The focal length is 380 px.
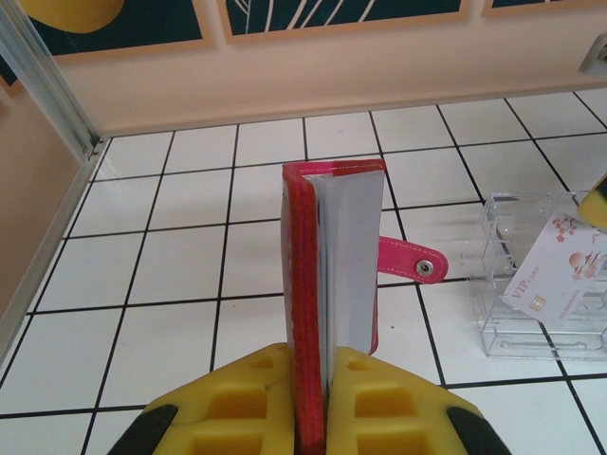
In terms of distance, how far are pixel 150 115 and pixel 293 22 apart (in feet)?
0.889

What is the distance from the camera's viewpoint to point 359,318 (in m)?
0.166

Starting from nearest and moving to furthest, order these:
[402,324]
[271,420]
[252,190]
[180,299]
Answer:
1. [271,420]
2. [402,324]
3. [180,299]
4. [252,190]

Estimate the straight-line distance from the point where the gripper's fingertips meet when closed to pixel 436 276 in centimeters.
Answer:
14.3

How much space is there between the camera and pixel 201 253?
421 mm

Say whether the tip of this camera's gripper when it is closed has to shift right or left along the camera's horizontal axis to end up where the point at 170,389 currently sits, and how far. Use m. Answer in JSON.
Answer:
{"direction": "left", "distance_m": 0.117}

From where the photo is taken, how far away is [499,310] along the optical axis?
0.346 m

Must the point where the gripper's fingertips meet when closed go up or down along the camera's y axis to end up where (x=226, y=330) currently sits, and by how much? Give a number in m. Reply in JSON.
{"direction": "down", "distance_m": 0.062}

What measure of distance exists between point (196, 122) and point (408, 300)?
0.432 metres

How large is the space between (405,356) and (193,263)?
0.783 ft

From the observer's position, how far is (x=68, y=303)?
1.292 ft

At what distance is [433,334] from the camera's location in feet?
1.110

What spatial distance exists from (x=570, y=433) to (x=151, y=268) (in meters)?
0.408

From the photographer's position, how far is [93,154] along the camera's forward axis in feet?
1.914

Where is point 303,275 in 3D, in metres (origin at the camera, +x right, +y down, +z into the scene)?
(0.000, 0.008, 0.062)

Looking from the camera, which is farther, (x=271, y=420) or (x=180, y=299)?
(x=180, y=299)

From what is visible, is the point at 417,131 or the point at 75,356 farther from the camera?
the point at 417,131

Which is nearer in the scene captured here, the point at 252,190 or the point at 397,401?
the point at 397,401

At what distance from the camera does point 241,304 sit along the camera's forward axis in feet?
1.231

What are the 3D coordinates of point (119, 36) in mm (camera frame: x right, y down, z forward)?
(-250, -265, 509)

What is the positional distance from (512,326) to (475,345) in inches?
1.59

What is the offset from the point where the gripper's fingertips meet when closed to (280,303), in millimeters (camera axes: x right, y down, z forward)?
(-23, 39, 278)

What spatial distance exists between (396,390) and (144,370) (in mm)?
329

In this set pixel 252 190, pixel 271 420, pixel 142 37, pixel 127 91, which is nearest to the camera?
pixel 271 420

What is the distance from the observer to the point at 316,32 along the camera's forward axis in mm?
514

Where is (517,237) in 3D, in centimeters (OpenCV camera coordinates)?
(22.9, 0.8, 39.5)

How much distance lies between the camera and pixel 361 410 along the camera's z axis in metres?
0.065
